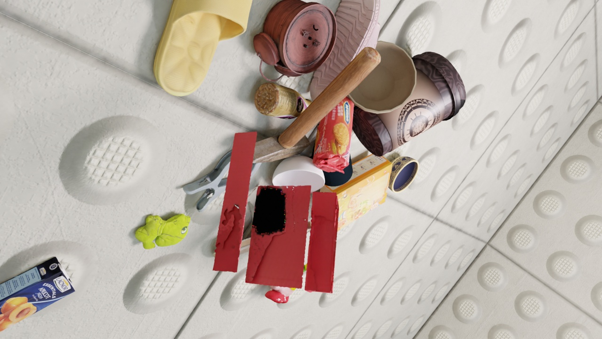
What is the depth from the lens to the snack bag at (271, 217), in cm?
101.8
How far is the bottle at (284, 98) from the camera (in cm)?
83.4
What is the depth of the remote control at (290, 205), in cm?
105.9
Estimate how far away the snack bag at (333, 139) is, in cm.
90.9
